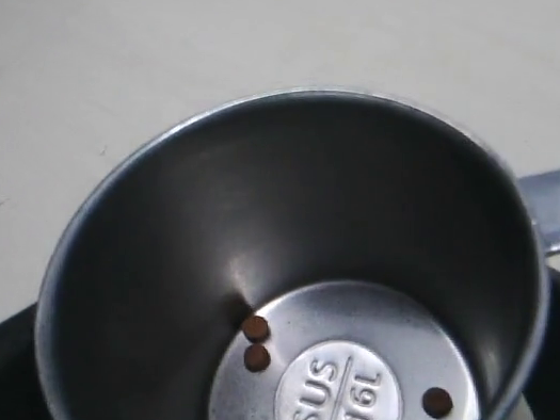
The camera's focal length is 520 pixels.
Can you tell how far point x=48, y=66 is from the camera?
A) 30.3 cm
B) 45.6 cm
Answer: A) 30.3 cm
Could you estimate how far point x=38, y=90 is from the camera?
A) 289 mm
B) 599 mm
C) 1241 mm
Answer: A) 289 mm
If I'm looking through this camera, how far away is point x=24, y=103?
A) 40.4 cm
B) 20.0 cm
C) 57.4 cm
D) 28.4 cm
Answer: D) 28.4 cm
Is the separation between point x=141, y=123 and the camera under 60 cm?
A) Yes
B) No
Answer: A) Yes
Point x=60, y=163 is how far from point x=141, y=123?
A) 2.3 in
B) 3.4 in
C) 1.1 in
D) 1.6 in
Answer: D) 1.6 in
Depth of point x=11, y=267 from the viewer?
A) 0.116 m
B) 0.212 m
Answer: B) 0.212 m
